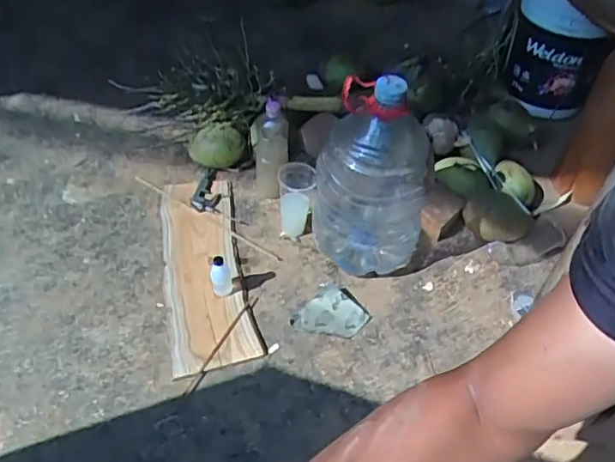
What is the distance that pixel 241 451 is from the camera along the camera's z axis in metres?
1.07

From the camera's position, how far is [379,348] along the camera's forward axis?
1195mm

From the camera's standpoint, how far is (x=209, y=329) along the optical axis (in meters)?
1.22

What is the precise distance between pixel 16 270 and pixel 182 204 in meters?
0.38

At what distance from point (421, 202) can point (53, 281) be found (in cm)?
80.2

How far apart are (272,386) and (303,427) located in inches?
4.00

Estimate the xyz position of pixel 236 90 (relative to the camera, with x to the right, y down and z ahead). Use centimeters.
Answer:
(-18.4, -36.3, 152.2)

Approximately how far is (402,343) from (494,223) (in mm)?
369

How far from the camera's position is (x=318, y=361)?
1.18 meters

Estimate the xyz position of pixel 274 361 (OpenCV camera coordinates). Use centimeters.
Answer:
(-6.5, 26.1, 117.3)

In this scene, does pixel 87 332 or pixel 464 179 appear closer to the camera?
pixel 87 332

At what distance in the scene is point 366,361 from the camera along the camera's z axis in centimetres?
117.5

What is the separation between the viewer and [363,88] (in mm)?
1080

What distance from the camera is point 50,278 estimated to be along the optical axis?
1.29 m

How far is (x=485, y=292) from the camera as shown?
4.222ft

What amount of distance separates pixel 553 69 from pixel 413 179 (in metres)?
0.68

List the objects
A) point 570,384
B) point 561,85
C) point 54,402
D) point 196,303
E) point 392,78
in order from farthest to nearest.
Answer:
point 561,85, point 196,303, point 54,402, point 392,78, point 570,384

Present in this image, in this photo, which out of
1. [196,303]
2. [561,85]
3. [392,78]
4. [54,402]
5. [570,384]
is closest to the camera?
[570,384]

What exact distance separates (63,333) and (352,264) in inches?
24.06

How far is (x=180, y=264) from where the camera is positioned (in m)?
1.34

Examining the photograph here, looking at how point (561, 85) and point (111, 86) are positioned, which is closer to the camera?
point (111, 86)

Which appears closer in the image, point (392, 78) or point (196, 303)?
point (392, 78)

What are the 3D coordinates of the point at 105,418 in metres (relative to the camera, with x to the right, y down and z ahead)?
(-0.372, 0.347, 1.102)
